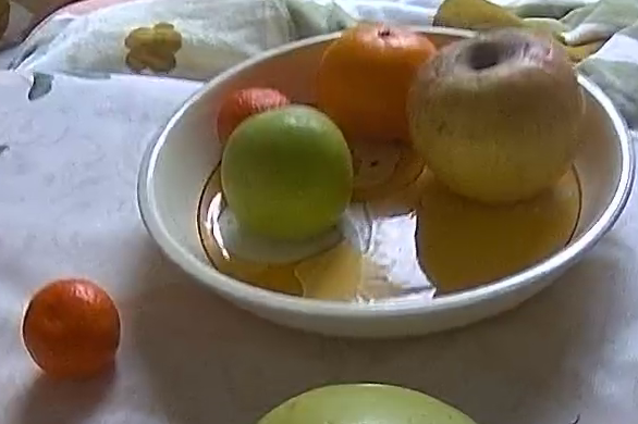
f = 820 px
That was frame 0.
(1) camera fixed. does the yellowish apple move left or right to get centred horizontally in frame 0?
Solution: Left
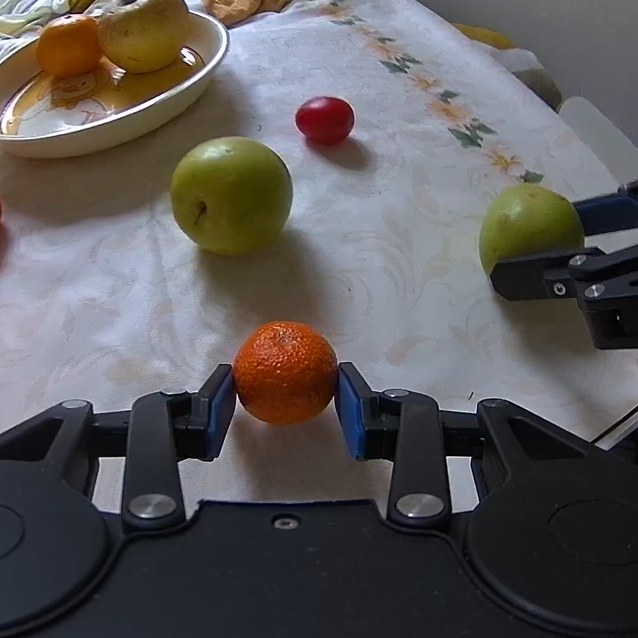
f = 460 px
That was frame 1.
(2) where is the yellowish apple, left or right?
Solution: Left
